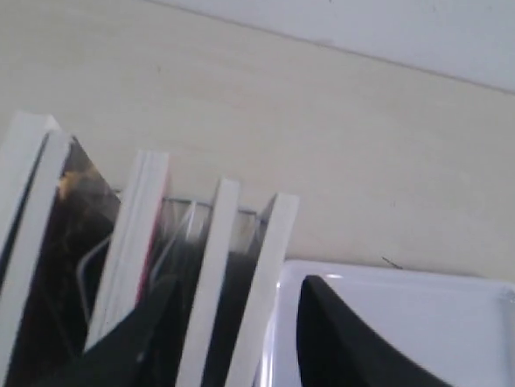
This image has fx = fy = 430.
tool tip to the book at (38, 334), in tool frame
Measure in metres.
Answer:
It needs 0.095 m left, 0.061 m down and 0.066 m forward.
